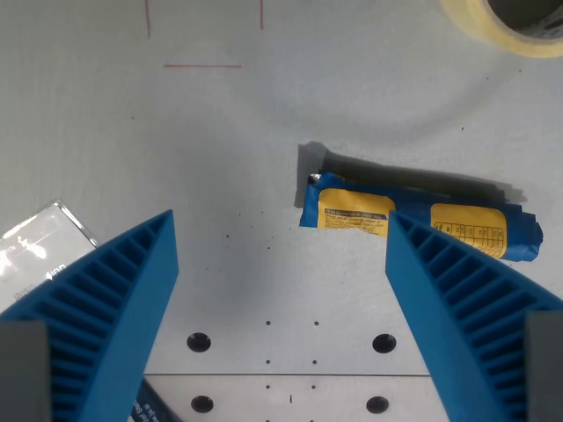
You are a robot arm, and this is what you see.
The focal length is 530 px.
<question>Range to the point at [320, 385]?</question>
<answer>Looks like 16.7in.</answer>
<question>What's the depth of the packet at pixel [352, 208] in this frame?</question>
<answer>Estimated at 12.8in.</answer>
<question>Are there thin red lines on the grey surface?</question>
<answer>Yes, there are a few thin red lines near the top.</answer>
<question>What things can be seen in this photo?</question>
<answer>A blue and yellow wrapped packet, part of a roll of tape, a clear plastic item, a dark item at the bottom edge and two blue gripper fingers are on or above a grey surface.</answer>
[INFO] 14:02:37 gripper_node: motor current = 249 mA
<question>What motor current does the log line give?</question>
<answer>The log line gives a motor current of 249 mA.</answer>
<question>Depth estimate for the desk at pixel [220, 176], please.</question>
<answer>Approximately 13.6in.</answer>
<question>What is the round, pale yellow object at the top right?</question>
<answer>A roll of tape</answer>
